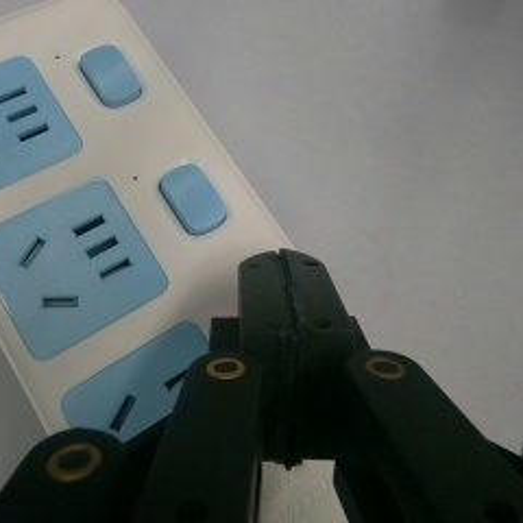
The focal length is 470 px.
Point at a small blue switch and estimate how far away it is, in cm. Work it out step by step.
Pixel: (105, 68)
Endpoints: (92, 88), (127, 65)
Size in the image = √((127 − 92)² + (88 − 65)²) = 42 px
Physical size ≈ 1.1 cm
Distance = focal length × physical size / size in the image = 470 × 1.1 / 42 = 12.3 cm
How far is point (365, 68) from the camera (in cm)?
17.5
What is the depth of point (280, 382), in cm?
7.8
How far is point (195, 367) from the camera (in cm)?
7.1
